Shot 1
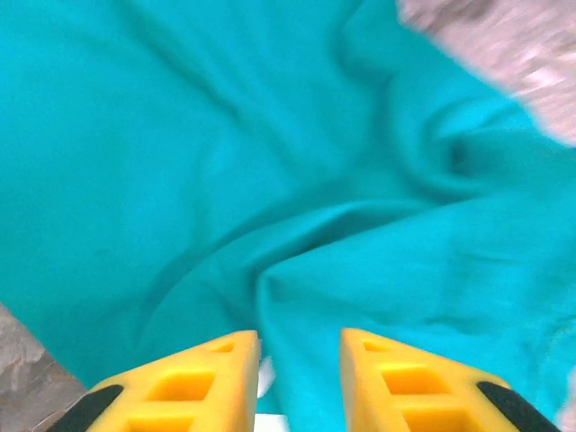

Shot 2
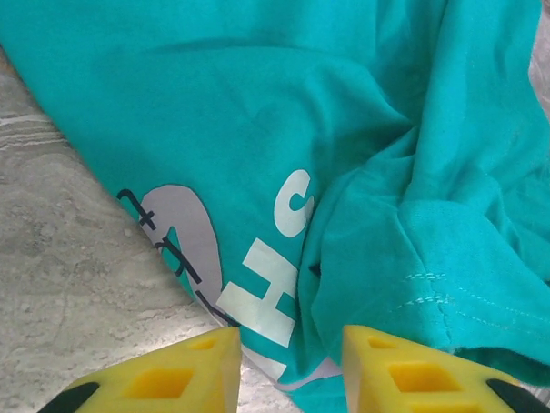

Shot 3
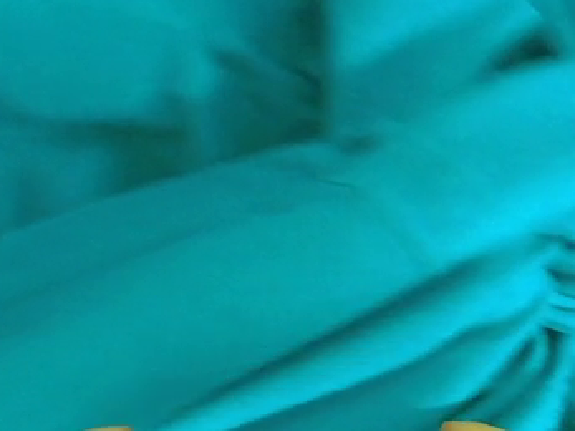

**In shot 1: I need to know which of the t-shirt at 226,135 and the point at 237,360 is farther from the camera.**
the t-shirt at 226,135

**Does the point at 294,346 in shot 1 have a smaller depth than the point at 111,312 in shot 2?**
no

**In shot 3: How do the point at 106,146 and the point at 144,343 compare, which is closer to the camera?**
the point at 144,343

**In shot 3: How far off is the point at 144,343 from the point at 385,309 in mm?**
49 millimeters

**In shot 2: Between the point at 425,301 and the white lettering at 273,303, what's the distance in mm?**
52 millimeters

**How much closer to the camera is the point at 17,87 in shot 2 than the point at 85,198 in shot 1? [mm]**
97 millimeters

